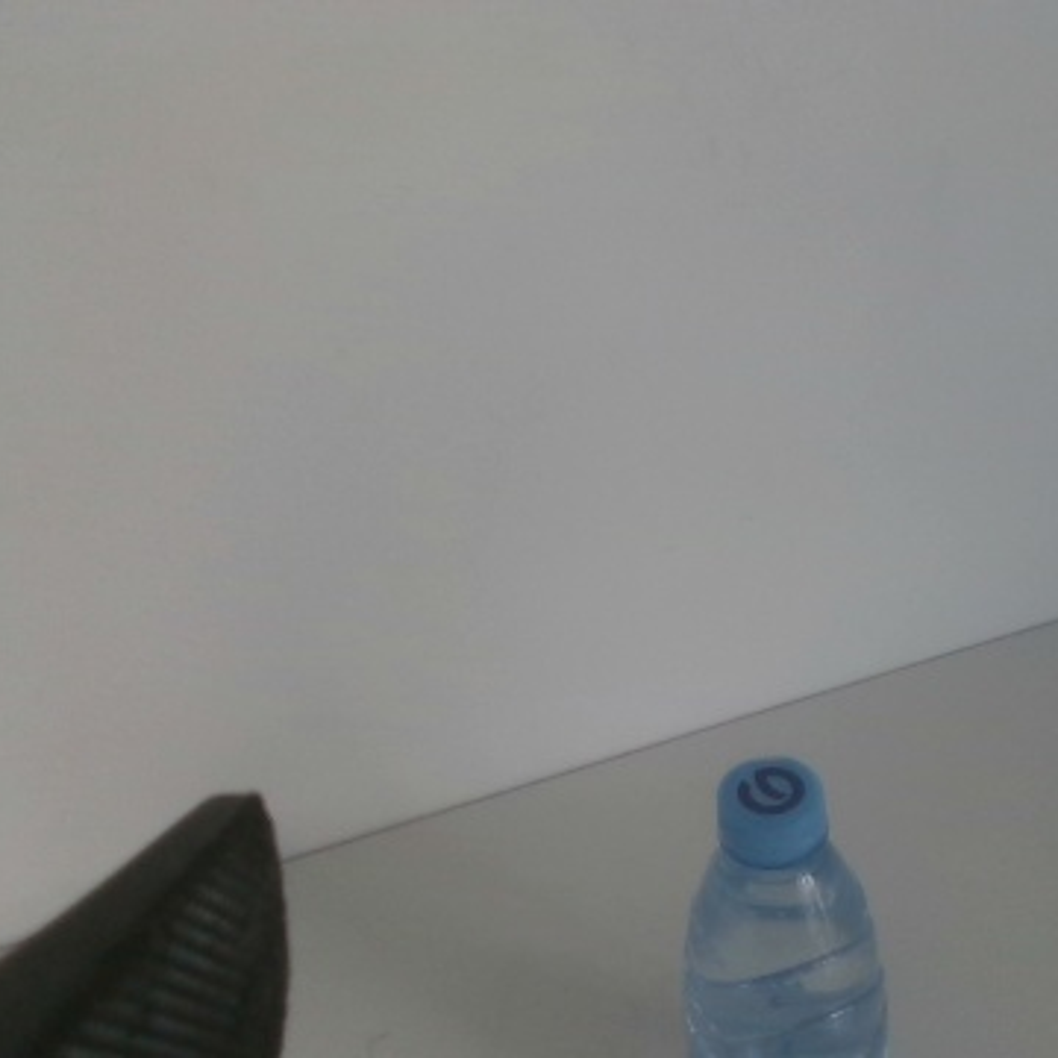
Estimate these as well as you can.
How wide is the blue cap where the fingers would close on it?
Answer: 3.1 centimetres
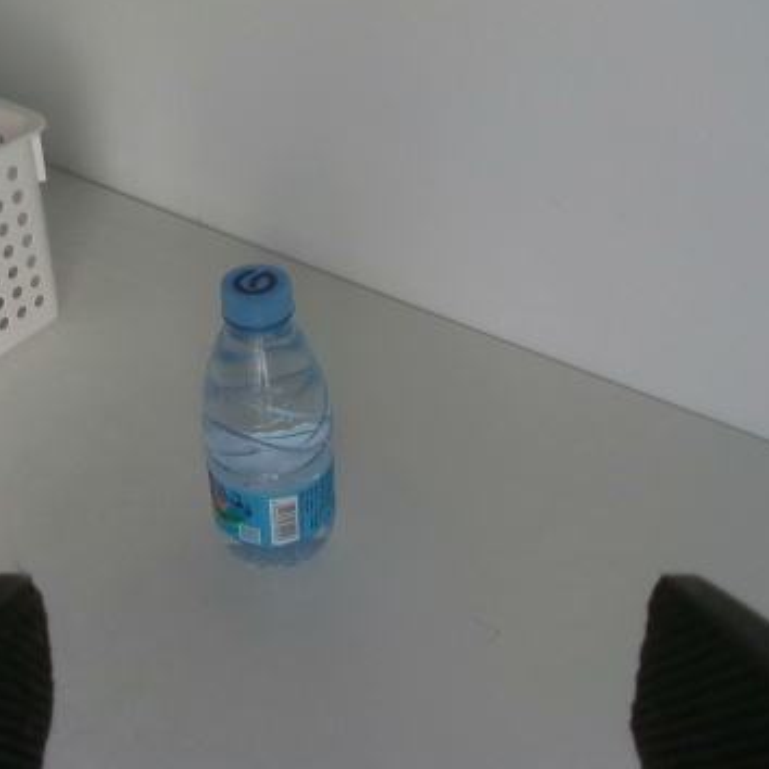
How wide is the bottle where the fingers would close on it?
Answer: 5.9 centimetres
